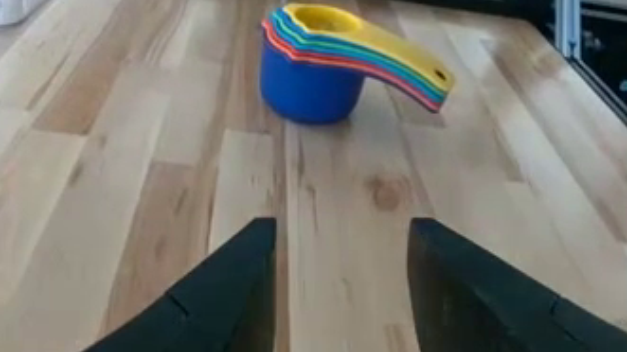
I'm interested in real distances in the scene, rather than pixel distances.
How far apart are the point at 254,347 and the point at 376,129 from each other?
1.351 ft

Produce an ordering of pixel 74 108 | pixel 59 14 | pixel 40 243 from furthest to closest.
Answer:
pixel 59 14 → pixel 74 108 → pixel 40 243

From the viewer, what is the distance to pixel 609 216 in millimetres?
440

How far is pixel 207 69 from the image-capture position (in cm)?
51.2

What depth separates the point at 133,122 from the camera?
42.7 centimetres

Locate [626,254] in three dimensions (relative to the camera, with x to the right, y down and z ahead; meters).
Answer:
(0.203, 0.051, 0.407)

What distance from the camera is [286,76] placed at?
17.44 inches

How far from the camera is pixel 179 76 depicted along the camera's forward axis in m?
0.494

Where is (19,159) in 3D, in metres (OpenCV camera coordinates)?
(-0.181, -0.010, 0.371)

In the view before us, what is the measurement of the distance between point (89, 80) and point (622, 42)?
0.682 m

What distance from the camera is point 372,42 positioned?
0.433 metres

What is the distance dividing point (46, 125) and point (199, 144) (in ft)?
0.339

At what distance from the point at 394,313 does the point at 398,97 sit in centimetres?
25.5

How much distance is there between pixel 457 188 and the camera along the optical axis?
1.424 feet

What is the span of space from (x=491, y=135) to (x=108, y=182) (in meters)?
0.306

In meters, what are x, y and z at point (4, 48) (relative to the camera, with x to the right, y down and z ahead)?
(-0.249, -0.103, 0.480)

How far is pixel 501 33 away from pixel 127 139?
491mm

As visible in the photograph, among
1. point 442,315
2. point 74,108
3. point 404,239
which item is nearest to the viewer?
point 442,315

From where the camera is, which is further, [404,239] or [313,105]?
[313,105]

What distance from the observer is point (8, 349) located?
0.267 meters

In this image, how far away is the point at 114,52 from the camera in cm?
50.8

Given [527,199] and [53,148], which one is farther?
[527,199]
